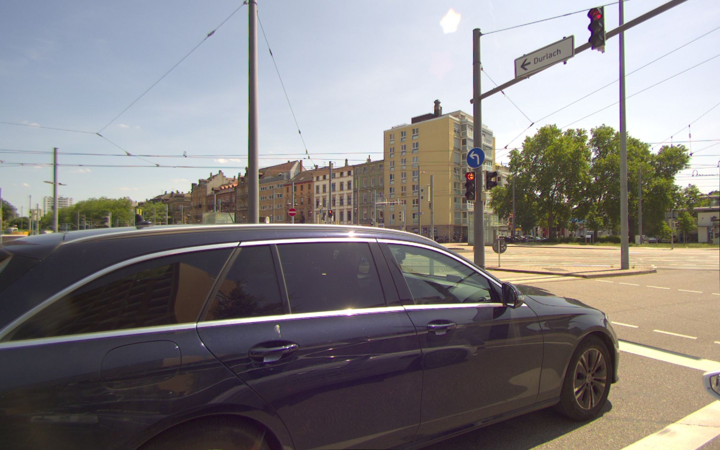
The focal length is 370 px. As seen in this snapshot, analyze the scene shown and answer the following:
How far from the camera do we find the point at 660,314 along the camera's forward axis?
6566 mm

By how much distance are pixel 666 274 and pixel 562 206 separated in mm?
59780

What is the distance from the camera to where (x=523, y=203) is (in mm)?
67509

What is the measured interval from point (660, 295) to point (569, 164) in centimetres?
5603

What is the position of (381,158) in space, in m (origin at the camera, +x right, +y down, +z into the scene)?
(4.12, -14.27, 78.96)

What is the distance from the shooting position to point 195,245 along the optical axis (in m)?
2.06

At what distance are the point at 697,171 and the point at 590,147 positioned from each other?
48989 millimetres

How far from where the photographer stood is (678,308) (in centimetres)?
715

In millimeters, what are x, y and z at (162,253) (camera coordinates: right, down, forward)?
(-905, 110, 1666)

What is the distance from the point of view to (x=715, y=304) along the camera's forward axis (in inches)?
304

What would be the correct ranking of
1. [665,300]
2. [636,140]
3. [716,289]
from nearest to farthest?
1. [665,300]
2. [716,289]
3. [636,140]

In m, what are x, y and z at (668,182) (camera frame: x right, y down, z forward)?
(55.59, -7.81, 67.07)

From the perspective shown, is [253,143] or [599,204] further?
[599,204]

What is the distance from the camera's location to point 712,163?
22007 millimetres

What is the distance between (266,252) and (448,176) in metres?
69.3

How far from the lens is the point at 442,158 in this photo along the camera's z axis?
226 ft

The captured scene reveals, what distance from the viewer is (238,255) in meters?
1.98

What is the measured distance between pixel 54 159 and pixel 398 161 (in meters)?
58.3

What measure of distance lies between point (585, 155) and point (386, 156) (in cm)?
3614

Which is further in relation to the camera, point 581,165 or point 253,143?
point 581,165

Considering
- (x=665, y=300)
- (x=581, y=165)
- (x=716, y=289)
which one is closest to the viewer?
(x=665, y=300)

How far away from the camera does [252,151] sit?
29.9 ft

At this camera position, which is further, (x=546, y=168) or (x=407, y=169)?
(x=407, y=169)
